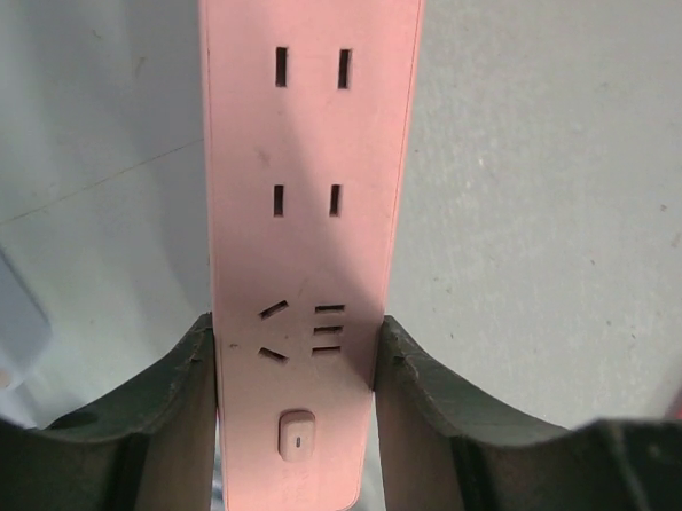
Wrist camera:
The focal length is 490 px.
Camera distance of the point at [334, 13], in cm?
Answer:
9.4 cm
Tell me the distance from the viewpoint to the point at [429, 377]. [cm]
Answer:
9.6 cm
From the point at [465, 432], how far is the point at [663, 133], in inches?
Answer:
6.7 in
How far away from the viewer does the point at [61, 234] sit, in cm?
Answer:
16.7 cm
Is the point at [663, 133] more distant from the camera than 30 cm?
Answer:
no
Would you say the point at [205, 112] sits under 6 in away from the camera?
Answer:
yes
